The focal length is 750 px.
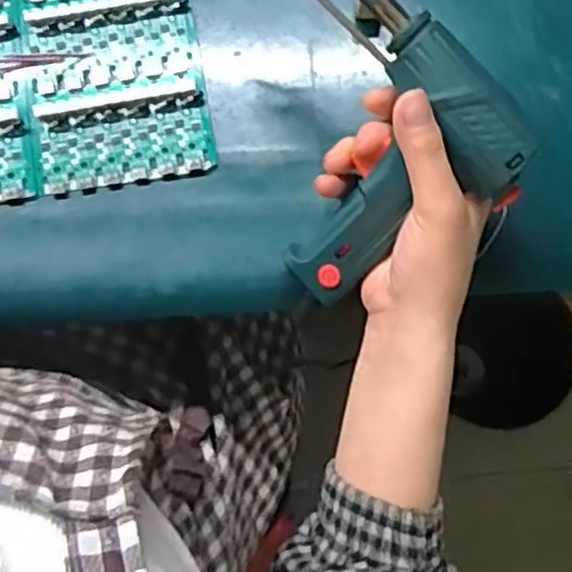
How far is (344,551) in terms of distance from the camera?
0.395 metres

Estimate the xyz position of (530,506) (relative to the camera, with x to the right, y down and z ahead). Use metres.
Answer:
(0.348, 0.310, 1.100)

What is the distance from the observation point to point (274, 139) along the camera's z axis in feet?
1.443

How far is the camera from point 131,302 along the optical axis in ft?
1.399

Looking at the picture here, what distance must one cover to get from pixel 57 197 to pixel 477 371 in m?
0.736

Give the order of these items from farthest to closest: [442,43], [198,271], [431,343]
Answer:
[198,271] → [431,343] → [442,43]

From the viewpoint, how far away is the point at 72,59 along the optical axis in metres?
0.444

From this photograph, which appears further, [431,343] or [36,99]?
[36,99]

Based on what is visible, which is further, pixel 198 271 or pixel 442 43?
pixel 198 271

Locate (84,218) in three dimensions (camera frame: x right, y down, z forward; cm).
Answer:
(-11.7, -4.0, 43.3)

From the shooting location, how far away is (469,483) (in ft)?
3.521

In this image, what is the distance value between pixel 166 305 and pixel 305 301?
0.259 ft

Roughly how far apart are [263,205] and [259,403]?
172 millimetres

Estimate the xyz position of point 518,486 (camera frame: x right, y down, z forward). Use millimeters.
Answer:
(327, 278, 1086)

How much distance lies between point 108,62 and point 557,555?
0.965 metres

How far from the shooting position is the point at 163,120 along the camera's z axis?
17.29 inches

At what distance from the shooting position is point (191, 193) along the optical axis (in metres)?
0.435

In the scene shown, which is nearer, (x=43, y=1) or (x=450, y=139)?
(x=450, y=139)

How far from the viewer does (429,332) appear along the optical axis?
37.7 cm

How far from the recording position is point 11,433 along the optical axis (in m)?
0.300

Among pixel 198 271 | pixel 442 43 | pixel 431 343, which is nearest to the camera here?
pixel 442 43

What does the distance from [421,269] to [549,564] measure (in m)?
0.888

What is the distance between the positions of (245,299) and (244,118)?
110mm
